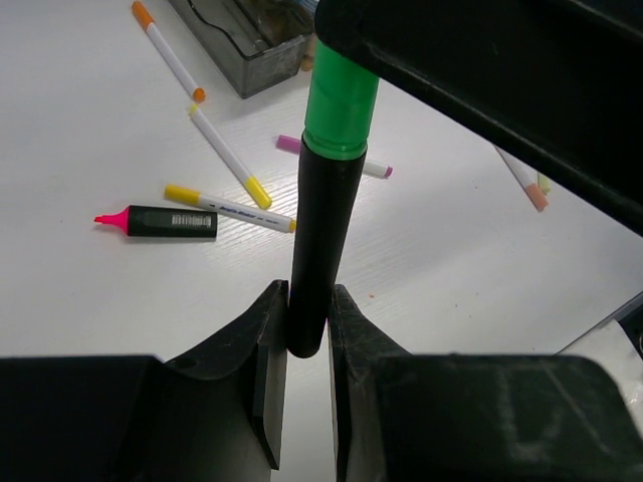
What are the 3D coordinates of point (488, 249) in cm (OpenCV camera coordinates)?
(17.9, 0.3, 42.8)

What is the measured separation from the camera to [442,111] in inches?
2.91

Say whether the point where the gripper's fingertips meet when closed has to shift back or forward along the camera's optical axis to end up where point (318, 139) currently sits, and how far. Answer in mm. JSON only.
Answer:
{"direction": "back", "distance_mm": 56}

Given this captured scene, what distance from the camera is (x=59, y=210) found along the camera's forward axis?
1.073ft

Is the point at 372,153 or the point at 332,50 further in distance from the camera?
the point at 372,153

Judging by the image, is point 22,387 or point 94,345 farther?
point 94,345

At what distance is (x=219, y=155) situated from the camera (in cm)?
37.7

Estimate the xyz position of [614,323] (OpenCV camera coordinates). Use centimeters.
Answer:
(32.8, 8.7, 43.9)

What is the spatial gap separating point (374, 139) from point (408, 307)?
7.28 inches

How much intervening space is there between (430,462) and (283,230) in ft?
1.14

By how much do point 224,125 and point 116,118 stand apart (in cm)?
9.8

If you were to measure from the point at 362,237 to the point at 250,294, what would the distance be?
0.12m

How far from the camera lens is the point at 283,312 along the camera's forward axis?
10.9cm

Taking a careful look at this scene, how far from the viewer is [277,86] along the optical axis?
417 mm

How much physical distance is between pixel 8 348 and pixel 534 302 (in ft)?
1.59

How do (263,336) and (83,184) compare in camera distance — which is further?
(83,184)

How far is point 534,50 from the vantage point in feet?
0.22

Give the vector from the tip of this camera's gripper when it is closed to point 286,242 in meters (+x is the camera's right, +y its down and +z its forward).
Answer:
(-0.029, -0.020, 0.221)

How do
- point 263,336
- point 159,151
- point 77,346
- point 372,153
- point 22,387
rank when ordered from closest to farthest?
point 22,387 → point 263,336 → point 77,346 → point 159,151 → point 372,153

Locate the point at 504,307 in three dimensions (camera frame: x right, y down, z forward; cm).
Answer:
(19.0, 6.4, 41.3)

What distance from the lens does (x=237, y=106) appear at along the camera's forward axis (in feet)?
1.30

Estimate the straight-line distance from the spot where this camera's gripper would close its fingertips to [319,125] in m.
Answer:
0.07

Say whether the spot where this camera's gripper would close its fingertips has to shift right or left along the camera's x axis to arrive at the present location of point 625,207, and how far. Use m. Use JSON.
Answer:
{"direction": "right", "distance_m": 0.058}

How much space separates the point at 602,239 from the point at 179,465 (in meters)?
0.56

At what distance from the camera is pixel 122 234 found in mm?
335

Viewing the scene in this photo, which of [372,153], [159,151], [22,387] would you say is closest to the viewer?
[22,387]

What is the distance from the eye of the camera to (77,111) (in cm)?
35.4
